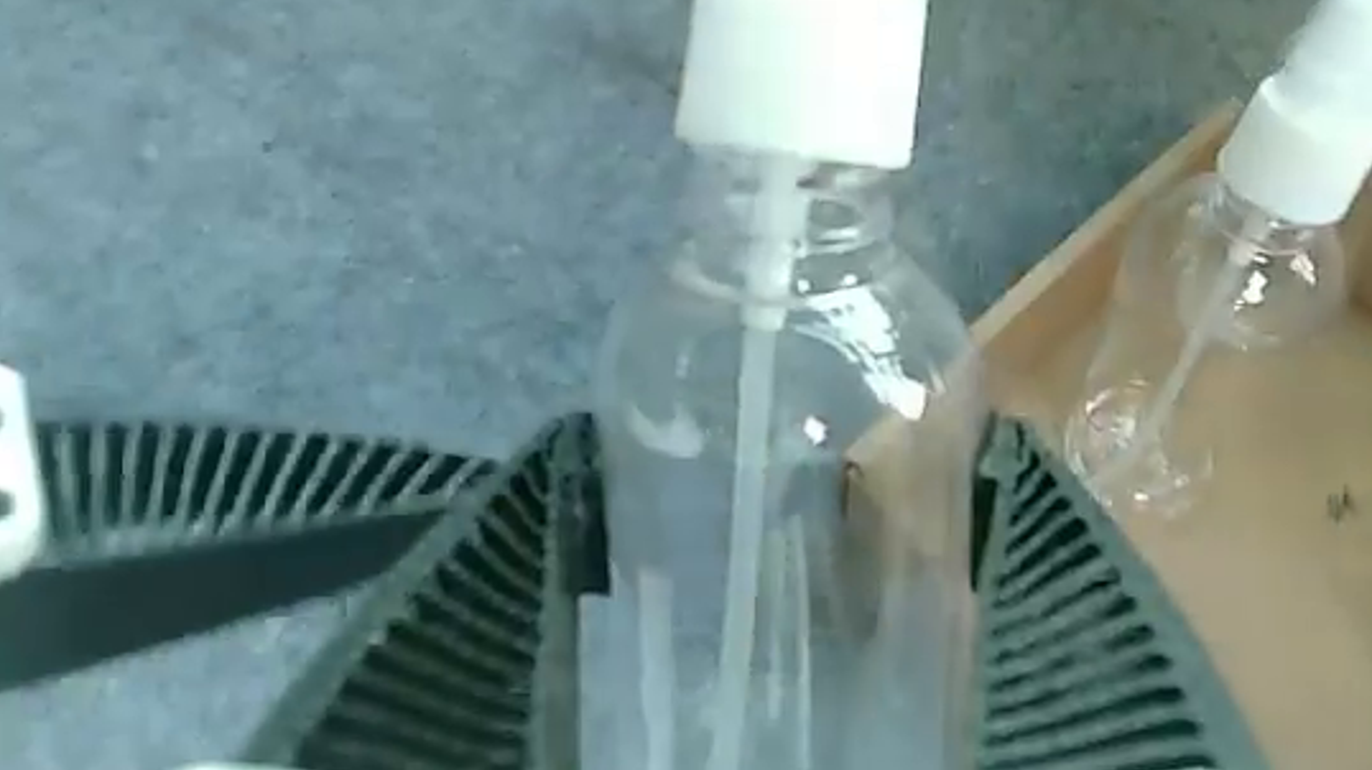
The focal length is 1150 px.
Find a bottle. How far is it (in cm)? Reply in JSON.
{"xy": [1235, 261], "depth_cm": 21.3}
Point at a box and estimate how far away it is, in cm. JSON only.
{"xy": [1286, 574], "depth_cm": 27.0}
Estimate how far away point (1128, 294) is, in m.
0.241
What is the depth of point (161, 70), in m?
0.368
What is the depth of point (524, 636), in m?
0.090
